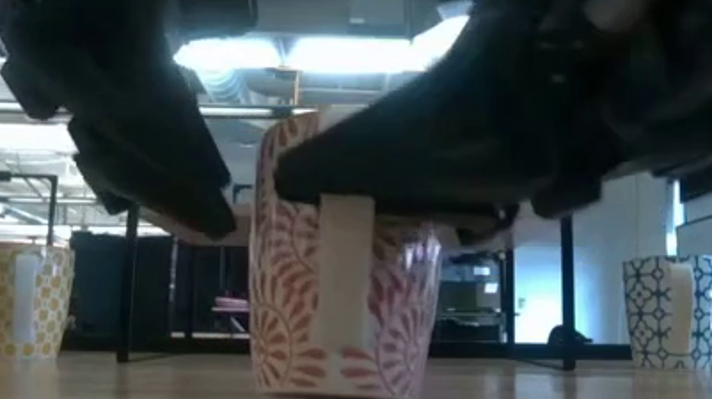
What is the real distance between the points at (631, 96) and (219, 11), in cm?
18.3
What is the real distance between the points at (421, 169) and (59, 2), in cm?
12.4
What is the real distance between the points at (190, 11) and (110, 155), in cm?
7.5
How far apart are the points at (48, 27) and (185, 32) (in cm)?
9.3
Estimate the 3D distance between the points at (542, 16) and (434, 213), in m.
0.079
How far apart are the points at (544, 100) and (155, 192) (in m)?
0.151
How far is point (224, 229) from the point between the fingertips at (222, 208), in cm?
1.4
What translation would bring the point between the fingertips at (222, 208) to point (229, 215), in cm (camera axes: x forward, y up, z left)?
1.5, -0.1, 0.0
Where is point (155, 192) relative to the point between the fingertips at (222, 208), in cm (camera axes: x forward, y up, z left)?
1.9, 0.8, 3.1
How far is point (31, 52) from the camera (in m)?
0.185
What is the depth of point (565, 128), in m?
0.155
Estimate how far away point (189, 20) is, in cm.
26.3
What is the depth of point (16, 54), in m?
0.183
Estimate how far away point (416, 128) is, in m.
0.175
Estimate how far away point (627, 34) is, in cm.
13.6
